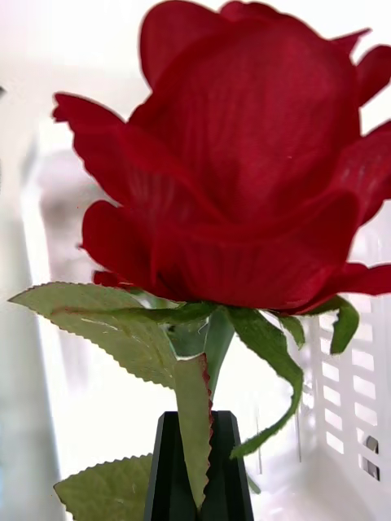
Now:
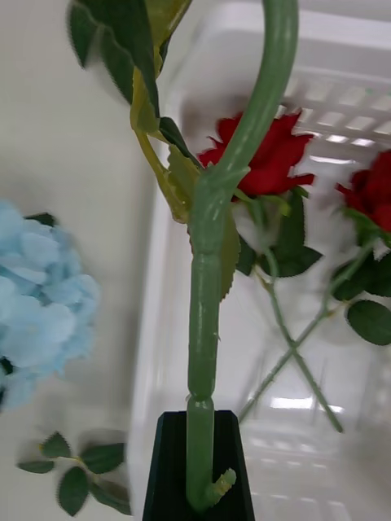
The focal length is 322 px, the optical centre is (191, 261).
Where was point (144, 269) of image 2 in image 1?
[46, 380]
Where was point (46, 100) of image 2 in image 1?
out of view
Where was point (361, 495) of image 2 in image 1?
out of view
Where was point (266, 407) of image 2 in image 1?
hidden
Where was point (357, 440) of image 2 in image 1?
[301, 469]
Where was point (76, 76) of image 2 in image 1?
out of view
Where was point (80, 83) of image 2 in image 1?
out of view
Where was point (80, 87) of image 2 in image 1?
out of view
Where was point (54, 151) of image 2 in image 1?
out of view
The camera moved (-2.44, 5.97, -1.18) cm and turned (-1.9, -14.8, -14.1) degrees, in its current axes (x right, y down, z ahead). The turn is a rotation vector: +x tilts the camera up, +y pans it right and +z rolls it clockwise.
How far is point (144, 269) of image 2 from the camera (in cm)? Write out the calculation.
In image 1: (46, 380)
Lens distortion: small
Without the rotation = (46, 380) rotated by (1.9, 14.8, 14.1) degrees = (117, 333)
Parallax in y = 333 − 269 = 64 px
Pixels from centre = 333 − 261 = 72 px
Depth = (focal length × move down − pixels from centre × move ahead) ÷ parallax = (322 × 5.97 − 72 × (-1.18)) ÷ 64 = (1922.34 − (-84.96)) ÷ 64 = 2007.3 ÷ 64 = 31.4 cm
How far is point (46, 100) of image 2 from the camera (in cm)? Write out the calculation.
In image 1: out of view, so can't triangulate
Depth ≈ 29.2 cm
